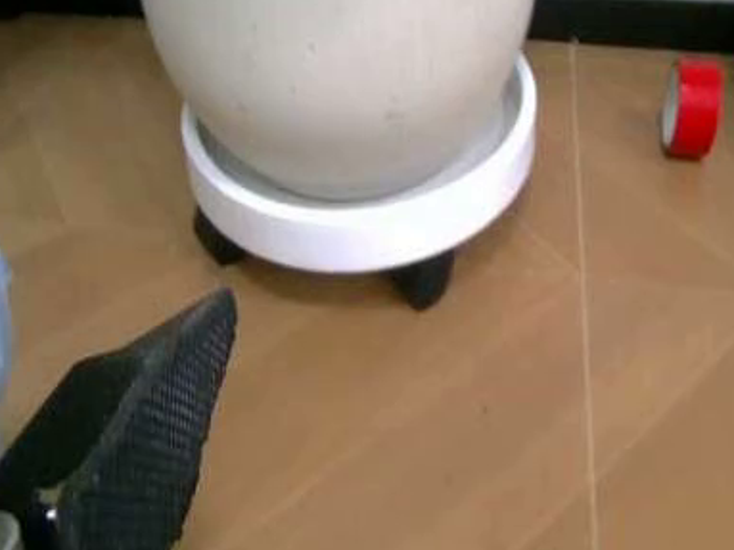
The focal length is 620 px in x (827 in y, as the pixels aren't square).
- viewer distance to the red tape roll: 70.7cm
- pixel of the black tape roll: Black tape roll not visible
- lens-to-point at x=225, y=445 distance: 56.8cm
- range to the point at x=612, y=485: 50.3cm
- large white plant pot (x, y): x=336, y=8
